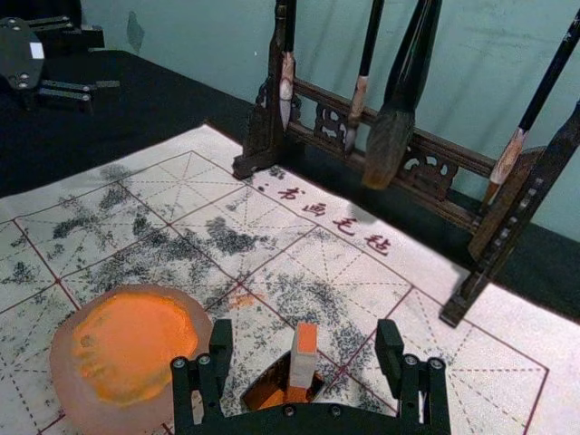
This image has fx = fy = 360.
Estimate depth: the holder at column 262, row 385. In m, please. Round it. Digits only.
0.19

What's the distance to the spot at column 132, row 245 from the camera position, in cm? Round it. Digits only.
31

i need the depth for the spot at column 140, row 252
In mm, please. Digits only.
303

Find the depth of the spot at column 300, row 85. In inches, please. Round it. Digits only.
13

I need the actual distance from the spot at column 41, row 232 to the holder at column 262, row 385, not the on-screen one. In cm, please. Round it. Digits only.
25

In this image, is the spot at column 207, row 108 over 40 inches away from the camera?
No.

